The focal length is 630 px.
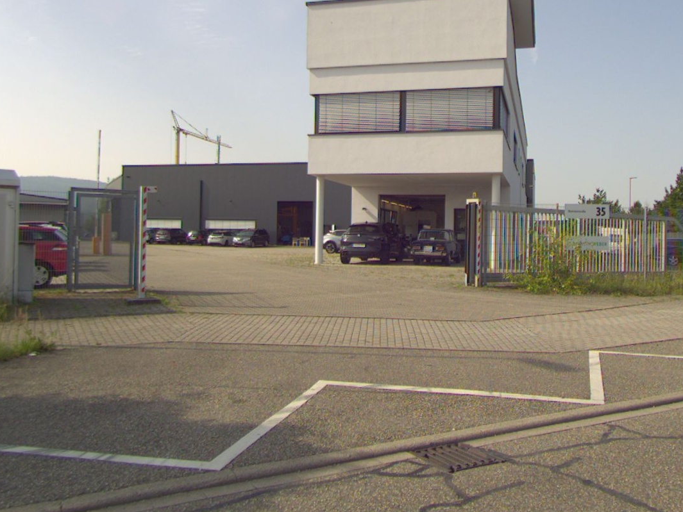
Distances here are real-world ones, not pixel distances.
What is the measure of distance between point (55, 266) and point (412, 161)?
43.6ft

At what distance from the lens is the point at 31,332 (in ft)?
25.3

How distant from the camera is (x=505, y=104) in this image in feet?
88.4

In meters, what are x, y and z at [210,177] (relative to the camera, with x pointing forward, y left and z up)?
(68.37, 14.10, 8.13)

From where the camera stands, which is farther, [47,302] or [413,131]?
[413,131]

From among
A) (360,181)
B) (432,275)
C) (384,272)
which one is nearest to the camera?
(432,275)

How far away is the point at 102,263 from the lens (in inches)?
554

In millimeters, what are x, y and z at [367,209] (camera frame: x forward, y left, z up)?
(30499, -1278, 2170)

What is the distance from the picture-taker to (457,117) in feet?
76.2

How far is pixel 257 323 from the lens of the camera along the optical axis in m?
9.57

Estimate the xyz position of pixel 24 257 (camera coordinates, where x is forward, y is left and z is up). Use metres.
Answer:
(11.49, 5.63, -0.01)

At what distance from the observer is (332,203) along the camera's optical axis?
210ft

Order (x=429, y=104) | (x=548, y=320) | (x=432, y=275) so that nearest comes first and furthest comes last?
(x=548, y=320), (x=432, y=275), (x=429, y=104)

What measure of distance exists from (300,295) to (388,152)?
12307 millimetres

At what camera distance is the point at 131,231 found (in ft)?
46.8

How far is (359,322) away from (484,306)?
123 inches

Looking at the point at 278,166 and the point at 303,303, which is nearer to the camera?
the point at 303,303

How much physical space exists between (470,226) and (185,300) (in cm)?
736

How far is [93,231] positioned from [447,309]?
311 inches

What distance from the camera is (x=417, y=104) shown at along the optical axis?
23.7 m

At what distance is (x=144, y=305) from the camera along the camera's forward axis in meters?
11.0

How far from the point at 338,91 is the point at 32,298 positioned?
50.9 feet

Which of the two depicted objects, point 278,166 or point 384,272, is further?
point 278,166
